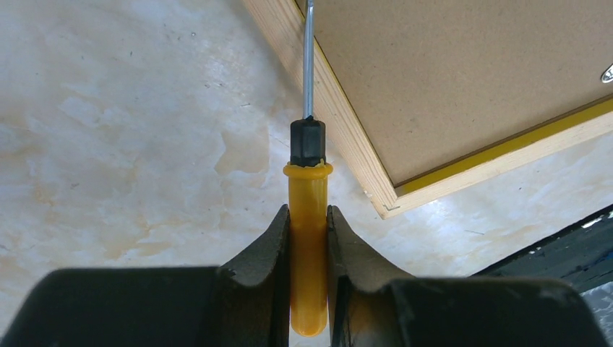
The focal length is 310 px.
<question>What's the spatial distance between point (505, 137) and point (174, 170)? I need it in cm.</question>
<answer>approximately 18.7 cm</answer>
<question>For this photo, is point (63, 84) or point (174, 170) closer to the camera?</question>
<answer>point (63, 84)</answer>
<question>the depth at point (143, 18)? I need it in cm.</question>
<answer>approximately 12.4 cm</answer>
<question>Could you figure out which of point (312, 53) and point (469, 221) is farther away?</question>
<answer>point (469, 221)</answer>
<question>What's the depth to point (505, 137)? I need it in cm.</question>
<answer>approximately 17.3 cm</answer>
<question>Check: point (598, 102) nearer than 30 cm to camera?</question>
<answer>yes</answer>
